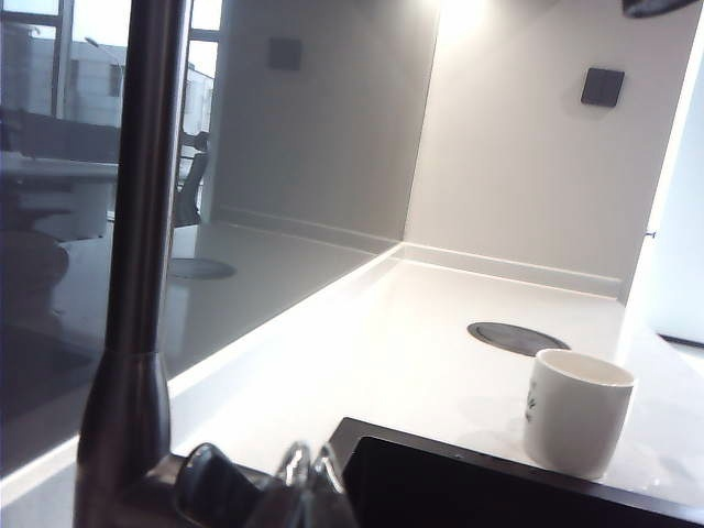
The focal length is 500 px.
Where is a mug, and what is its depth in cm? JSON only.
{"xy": [575, 410], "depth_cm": 43.7}
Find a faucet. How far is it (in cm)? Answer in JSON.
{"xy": [144, 220], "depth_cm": 21.2}
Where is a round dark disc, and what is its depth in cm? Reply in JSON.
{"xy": [517, 339], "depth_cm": 83.8}
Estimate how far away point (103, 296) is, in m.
0.327
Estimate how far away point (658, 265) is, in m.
3.013
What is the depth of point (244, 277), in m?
0.533
